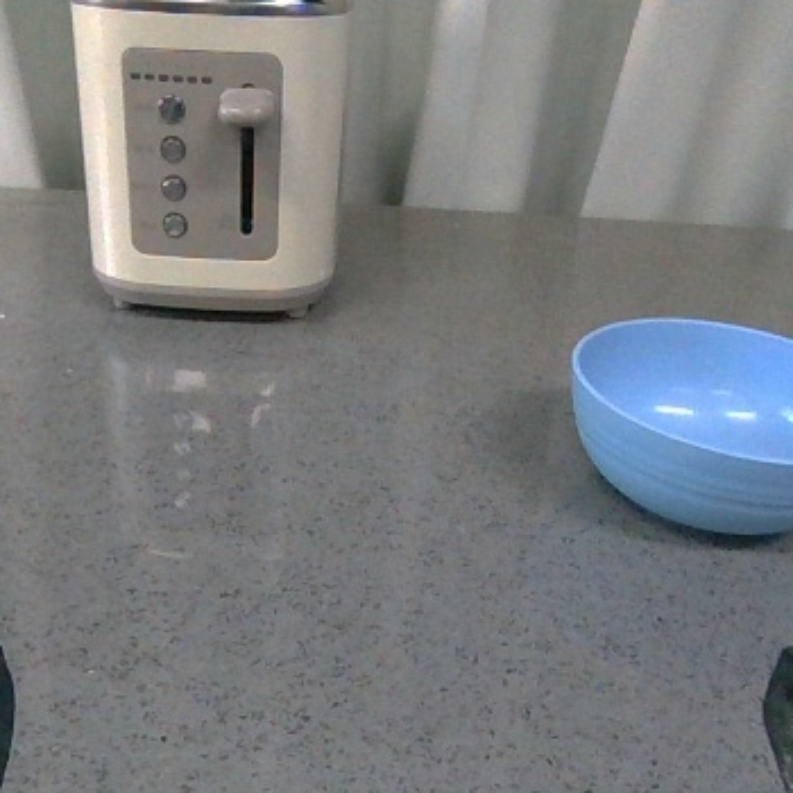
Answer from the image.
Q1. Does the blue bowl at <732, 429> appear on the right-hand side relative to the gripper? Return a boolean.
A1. True

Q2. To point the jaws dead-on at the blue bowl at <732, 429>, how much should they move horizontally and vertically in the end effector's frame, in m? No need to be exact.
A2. Right 0.20m; down 0.12m.

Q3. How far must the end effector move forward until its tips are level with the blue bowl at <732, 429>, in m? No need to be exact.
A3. Approximately 0.31m.

